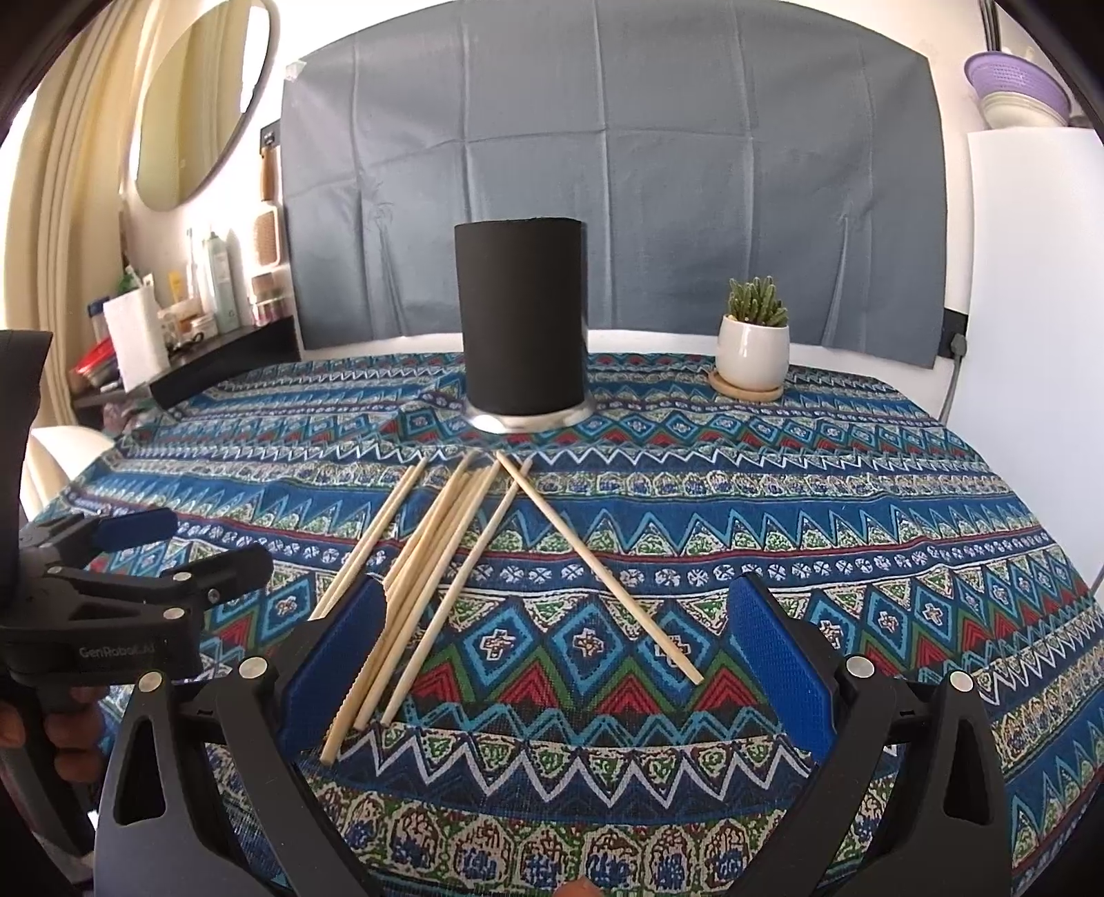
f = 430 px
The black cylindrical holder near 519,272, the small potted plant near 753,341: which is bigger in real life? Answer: The black cylindrical holder
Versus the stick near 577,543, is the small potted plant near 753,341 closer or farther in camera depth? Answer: Farther
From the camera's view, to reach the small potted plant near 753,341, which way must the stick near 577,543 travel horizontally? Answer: Right
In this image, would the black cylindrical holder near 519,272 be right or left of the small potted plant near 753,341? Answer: Left
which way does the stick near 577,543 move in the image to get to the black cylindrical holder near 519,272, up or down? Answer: Up
